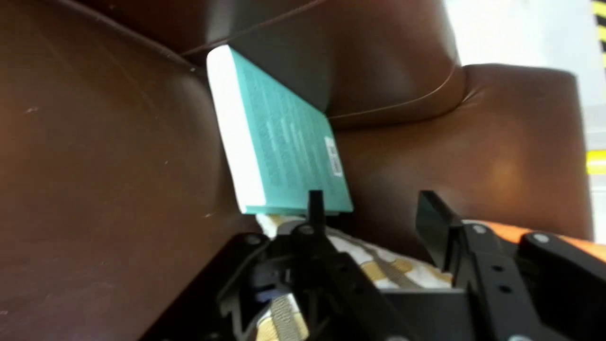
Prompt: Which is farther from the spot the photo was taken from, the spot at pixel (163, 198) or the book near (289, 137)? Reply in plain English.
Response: I'd go with the book near (289, 137).

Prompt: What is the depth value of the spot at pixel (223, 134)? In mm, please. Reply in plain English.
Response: I'd estimate 319 mm.

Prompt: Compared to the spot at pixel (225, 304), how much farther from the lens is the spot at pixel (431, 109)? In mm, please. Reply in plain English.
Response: by 464 mm

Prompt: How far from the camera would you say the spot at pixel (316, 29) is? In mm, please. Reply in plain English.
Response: Maybe 306 mm.

